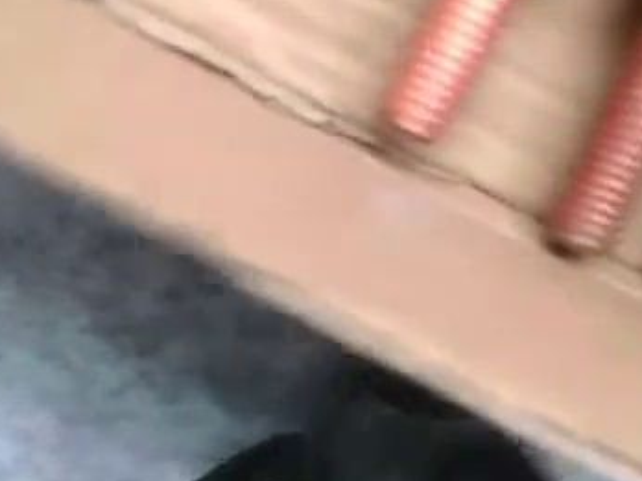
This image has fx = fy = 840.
Work out how far the spot at (x=321, y=422) is from the spot at (x=543, y=247). Use centimeters.
=> 3.5
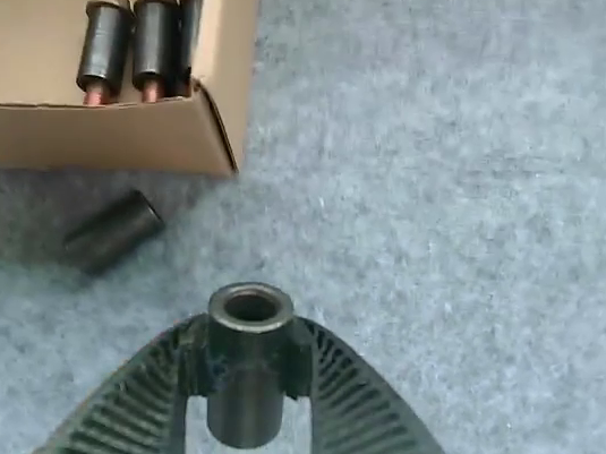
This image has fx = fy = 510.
Work out how far the box at (x=74, y=136) is from the spot at (x=527, y=341). Use centimeters.
=> 17.1
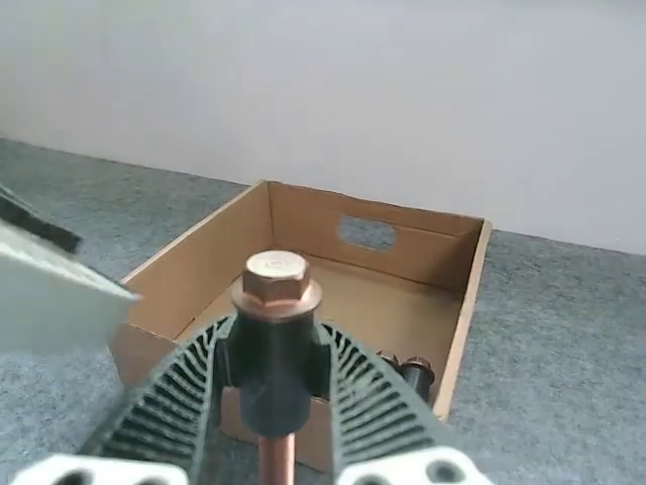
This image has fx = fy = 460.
Work out how far the spot at (x=424, y=441) is from the spot at (x=290, y=134). Use centimeters.
=> 42.0
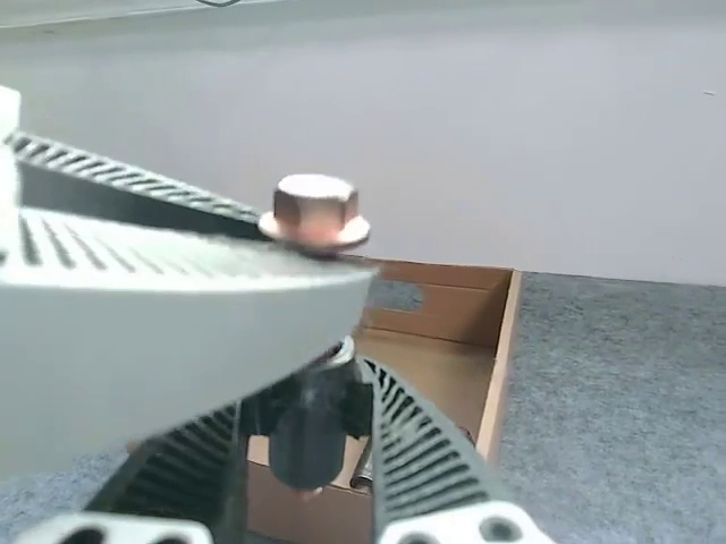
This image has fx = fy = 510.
Work out how far the short black sleeve at (x=310, y=428) is from the spot at (x=324, y=526). Use centimeters.
=> 14.6
